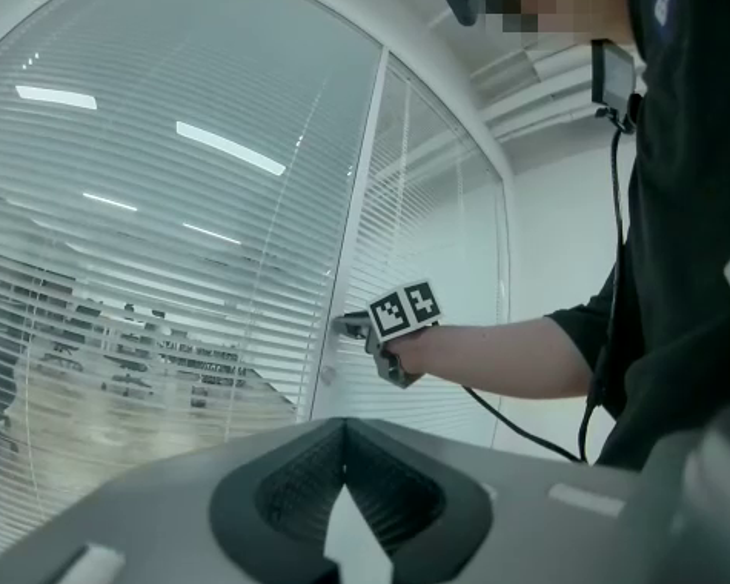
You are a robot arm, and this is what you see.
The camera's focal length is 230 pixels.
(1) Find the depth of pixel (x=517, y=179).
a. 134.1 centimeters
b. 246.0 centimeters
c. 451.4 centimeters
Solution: a.
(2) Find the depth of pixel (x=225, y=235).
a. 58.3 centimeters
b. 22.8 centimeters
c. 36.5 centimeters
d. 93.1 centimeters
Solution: c.
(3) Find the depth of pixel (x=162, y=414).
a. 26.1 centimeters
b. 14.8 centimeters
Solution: a.
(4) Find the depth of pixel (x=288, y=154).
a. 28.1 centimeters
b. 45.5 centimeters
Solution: b.
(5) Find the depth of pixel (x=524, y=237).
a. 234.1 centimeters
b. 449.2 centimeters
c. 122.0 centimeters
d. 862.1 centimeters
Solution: c.
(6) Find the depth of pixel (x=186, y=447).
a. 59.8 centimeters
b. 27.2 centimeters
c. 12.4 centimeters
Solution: b.
